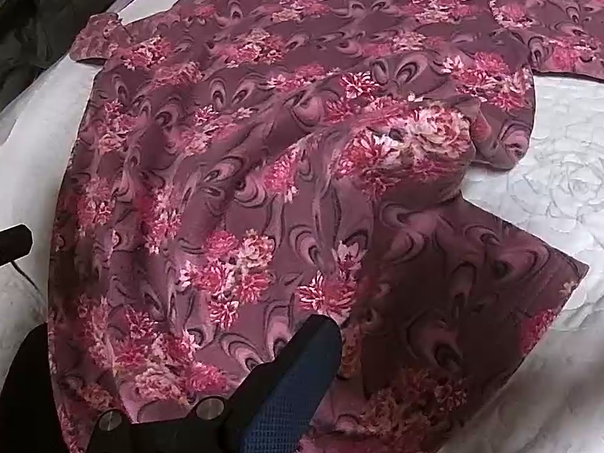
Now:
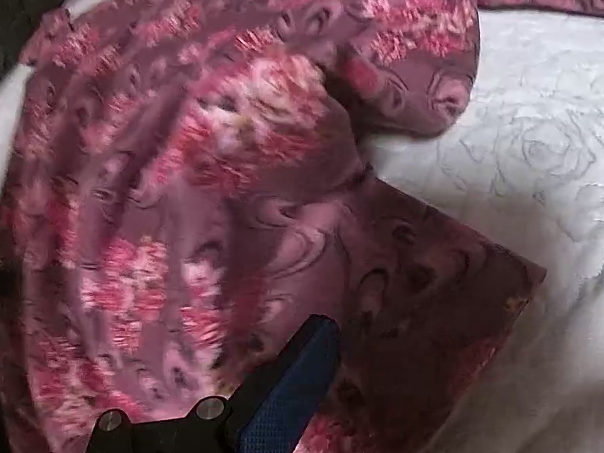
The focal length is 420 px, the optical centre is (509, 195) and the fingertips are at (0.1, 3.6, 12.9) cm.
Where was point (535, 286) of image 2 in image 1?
[582, 277]
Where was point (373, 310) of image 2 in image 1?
[464, 292]
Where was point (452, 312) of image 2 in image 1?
[523, 294]
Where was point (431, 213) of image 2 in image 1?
[507, 225]
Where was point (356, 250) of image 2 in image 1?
[450, 249]
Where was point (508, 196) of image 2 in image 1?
[558, 217]
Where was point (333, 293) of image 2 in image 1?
[431, 280]
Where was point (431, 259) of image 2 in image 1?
[509, 256]
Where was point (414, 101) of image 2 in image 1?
[499, 145]
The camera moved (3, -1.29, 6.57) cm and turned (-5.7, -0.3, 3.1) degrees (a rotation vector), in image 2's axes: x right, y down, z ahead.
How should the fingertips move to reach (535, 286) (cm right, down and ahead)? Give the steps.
Match in image 1: (582, 277)
Lens distortion: small
With the camera's turn undone = (582, 277) rotated by (5.7, 0.3, -3.1) degrees = (586, 230)
Parallax in y = 230 - 286 = -56 px
Pixels from centre = 230 - 195 = 35 px
Depth = (focal length · move down - pixels from centre · move ahead) / parallax = (420 · (-1.29) - 35 · 6.57) / (-56) = (-541.8 - 229.95) / (-56) = -771.75 / (-56) = 13.8 cm
Right of the camera = (x - centre x) · depth / focal length = (535 - 509) · 13.8 / 420 = 0.9 cm
Down from the camera = (y - centre y) · depth / focal length = (286 - 195) · 13.8 / 420 = 3.0 cm
From the fingertips = (right, down, depth) - fingertips = (0.9, 3.0, 13.8) - (0.1, 3.6, 12.9) = (0.8, -0.6, 0.9) cm
Would closing now pinch that exact spot? maybe
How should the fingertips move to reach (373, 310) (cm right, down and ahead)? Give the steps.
Match in image 1: (464, 292)
Lens distortion: too large to triangulate
Estimated depth ≈ 13.7 cm
Right of the camera ≈ -4.7 cm
Down from the camera ≈ 4.0 cm
From the fingertips = (right, down, depth) - fingertips = (-4.7, 4.0, 13.7) - (0.1, 3.6, 12.9) = (-4.8, 0.4, 0.8) cm
Would closing now pinch that exact spot? maybe
